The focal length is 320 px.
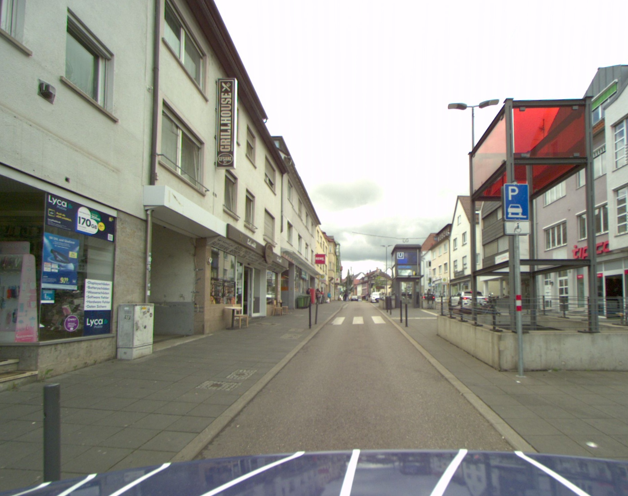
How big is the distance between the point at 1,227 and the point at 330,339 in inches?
324

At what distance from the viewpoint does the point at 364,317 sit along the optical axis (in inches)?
702

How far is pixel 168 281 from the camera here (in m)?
10.3

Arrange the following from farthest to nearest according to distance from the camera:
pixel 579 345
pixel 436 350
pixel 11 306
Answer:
pixel 436 350
pixel 11 306
pixel 579 345

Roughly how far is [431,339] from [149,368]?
7.45 m

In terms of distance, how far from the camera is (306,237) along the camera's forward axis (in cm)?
2886

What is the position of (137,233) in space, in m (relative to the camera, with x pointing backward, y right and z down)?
(-7.48, -3.69, -0.26)

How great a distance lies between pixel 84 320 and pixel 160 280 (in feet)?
14.6

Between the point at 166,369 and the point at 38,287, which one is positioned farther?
the point at 166,369

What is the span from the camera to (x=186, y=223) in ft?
27.7

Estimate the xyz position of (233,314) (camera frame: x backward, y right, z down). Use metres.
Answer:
(-11.68, -2.80, 2.44)

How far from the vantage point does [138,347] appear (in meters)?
6.63

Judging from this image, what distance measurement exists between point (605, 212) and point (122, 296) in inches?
806

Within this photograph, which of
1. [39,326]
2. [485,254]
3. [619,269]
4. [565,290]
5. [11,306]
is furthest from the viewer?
[485,254]

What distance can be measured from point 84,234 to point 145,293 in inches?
64.8

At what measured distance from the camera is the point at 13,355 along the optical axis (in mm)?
5103

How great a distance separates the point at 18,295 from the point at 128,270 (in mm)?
1801

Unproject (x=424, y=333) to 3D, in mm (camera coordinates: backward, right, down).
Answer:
(-10664, 4005, 3046)

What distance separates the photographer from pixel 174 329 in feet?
32.8

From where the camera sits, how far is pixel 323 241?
141 ft

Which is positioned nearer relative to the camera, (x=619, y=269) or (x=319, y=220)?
(x=619, y=269)

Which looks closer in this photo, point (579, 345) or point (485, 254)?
point (579, 345)

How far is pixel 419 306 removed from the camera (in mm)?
22169
